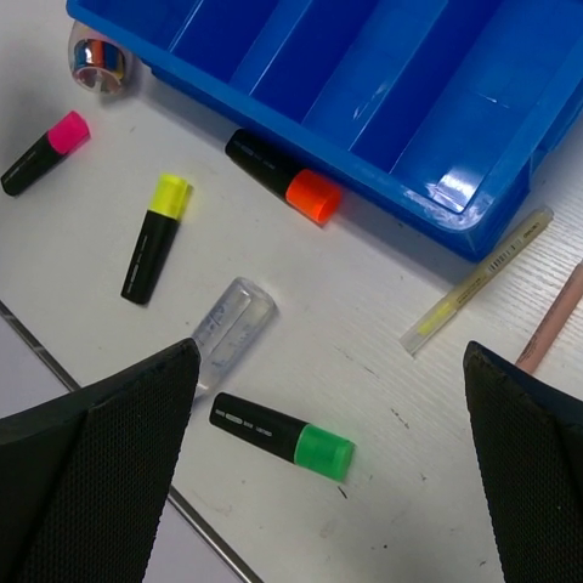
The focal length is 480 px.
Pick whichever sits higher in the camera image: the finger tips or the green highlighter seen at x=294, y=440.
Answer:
the finger tips
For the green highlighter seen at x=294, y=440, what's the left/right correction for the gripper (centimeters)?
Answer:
left 2.9
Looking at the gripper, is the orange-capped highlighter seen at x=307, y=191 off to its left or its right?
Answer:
left
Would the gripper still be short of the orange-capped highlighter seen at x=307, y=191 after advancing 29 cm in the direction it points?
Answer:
no
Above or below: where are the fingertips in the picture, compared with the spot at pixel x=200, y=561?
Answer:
above
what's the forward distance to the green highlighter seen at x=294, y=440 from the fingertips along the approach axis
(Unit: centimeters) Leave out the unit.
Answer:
3.9
